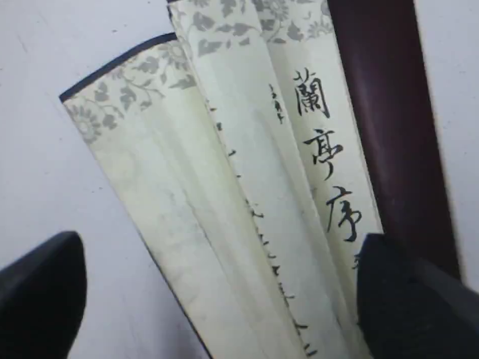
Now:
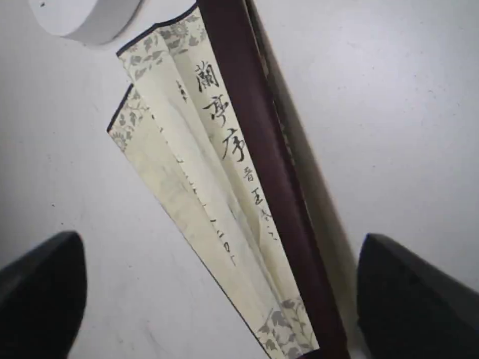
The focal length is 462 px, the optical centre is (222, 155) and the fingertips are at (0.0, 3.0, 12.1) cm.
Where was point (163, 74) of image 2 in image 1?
[249, 65]
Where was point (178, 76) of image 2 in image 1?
[273, 78]
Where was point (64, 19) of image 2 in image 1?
out of view
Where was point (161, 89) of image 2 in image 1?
[244, 89]
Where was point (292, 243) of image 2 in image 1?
out of view
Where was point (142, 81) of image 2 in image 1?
[209, 62]
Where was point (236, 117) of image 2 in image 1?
[370, 181]
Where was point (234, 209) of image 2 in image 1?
[343, 319]
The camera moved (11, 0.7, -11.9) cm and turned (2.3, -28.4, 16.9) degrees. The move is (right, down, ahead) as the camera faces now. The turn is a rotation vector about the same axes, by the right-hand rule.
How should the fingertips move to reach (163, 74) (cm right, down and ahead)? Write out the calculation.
In image 1: (249, 65)
Lens distortion: small
Corrected for the turn = (249, 65) rotated by (-2.3, 28.4, -16.9) degrees = (471, 30)
Parallax in x = 471 - 163 = 308 px
Pixels from centre = 471 - 222 = 249 px
Depth = (focal length × move right - pixels from centre × move ahead) / parallax = (462 × 11 - 249 × (-11.9)) / 308 = (5082 - (-2963.1)) / 308 = 8045.1 / 308 = 26.1 cm
Right of the camera = (x - centre x) × depth / focal length = (163 - 222) × 26.1 / 462 = -3.3 cm
Down from the camera = (y - centre y) × depth / focal length = (74 - 155) × 26.1 / 462 = -4.6 cm
From the fingertips = (right, down, depth) - fingertips = (-3.3, -4.6, 26.1) - (0.0, 3.0, 12.1) = (-3.3, -7.6, 14.0) cm
Would closing now pinch that exact spot? no
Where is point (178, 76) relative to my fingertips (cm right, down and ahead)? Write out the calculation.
In image 1: (273, 78)
Lens distortion: small
Corrected for the turn = (273, 78) rotated by (-2.3, 28.4, -16.9) degrees = (507, 33)
Parallax in x = 507 - 178 = 329 px
Pixels from centre = 507 - 222 = 285 px
Depth = (focal length × move right - pixels from centre × move ahead) / parallax = (462 × 11 - 285 × (-11.9)) / 329 = (5082 - (-3391.5)) / 329 = 8473.5 / 329 = 25.8 cm
Right of the camera = (x - centre x) × depth / focal length = (178 - 222) × 25.8 / 462 = -2.5 cm
Down from the camera = (y - centre y) × depth / focal length = (76 - 155) × 25.8 / 462 = -4.4 cm
From the fingertips = (right, down, depth) - fingertips = (-2.5, -4.4, 25.8) - (0.0, 3.0, 12.1) = (-2.5, -7.4, 13.7) cm
Would closing now pinch that exact spot? no
